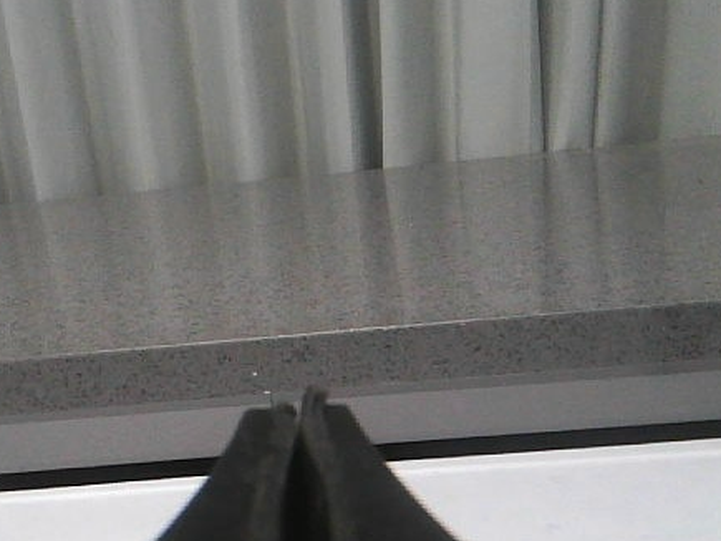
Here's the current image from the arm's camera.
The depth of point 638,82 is 45.7 in.
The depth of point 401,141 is 45.5 in.
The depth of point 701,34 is 45.7 in.
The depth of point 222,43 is 43.6 in.
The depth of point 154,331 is 21.7 in.
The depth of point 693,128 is 47.5 in.
